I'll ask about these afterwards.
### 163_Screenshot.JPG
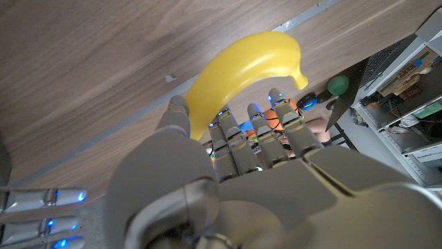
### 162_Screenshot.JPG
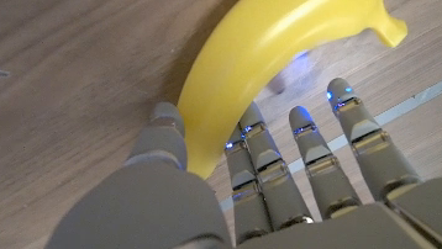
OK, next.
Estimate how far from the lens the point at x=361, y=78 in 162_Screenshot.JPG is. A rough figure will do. 0.21 meters.
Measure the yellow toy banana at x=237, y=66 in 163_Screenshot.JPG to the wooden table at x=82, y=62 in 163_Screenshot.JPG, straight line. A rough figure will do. 0.21 meters.
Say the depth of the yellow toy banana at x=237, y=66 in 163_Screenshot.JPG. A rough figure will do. 0.12 meters.
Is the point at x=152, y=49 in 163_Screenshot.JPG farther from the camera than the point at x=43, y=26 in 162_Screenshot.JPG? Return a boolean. True
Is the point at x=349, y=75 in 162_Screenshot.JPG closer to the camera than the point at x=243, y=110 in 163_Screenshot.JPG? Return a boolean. True
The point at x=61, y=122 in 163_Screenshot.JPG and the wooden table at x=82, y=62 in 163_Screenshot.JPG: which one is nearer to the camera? The wooden table at x=82, y=62 in 163_Screenshot.JPG.
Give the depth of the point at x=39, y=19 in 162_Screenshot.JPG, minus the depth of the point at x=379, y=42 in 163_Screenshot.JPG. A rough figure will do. -0.31 meters.
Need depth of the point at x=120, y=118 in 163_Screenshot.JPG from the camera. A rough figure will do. 0.29 meters.
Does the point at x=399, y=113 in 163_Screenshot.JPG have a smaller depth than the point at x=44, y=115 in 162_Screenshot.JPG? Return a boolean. False
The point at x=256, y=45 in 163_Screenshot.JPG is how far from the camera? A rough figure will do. 0.12 meters.
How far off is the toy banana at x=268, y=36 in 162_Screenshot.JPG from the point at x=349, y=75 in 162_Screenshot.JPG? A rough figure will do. 0.11 meters.
